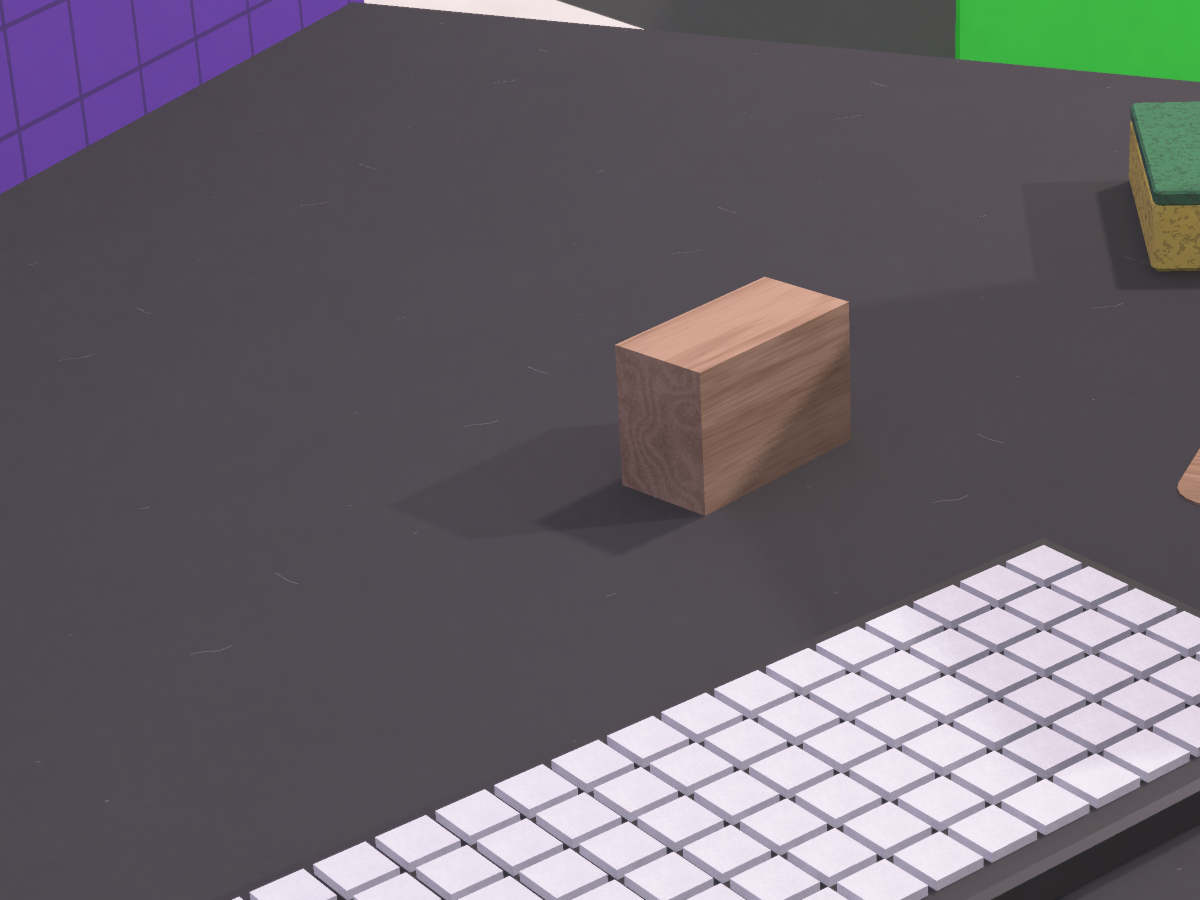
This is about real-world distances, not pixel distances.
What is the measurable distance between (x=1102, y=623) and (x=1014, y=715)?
59 mm

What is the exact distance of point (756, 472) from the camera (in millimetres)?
955

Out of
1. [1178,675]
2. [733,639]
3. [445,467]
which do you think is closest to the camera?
[1178,675]

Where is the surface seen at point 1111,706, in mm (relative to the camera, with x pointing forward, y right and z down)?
(787, 141, 71)

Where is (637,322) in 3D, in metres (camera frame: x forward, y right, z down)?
(1.093, 0.014, -0.049)

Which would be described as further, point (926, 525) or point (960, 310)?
point (960, 310)

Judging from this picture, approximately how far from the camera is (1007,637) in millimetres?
823

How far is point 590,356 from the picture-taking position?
3.497ft

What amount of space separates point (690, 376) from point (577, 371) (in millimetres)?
136

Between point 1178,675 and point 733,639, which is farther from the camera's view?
point 733,639

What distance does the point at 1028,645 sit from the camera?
81.9cm

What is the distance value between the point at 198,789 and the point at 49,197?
0.513 m

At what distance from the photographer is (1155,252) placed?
1106 mm

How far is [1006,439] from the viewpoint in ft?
3.224

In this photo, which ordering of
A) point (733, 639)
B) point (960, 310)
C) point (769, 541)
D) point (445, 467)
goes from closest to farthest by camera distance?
point (733, 639), point (769, 541), point (445, 467), point (960, 310)

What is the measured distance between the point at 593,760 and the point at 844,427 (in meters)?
0.245

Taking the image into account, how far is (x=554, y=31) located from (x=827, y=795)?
757 mm

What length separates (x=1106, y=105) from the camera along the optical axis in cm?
129.5

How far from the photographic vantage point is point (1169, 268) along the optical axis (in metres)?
1.108

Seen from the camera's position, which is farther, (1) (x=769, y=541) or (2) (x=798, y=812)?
(1) (x=769, y=541)

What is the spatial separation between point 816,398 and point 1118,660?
0.192 m

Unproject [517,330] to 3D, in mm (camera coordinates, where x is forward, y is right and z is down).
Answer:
(1092, -31, -46)

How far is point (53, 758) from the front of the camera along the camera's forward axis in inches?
32.37
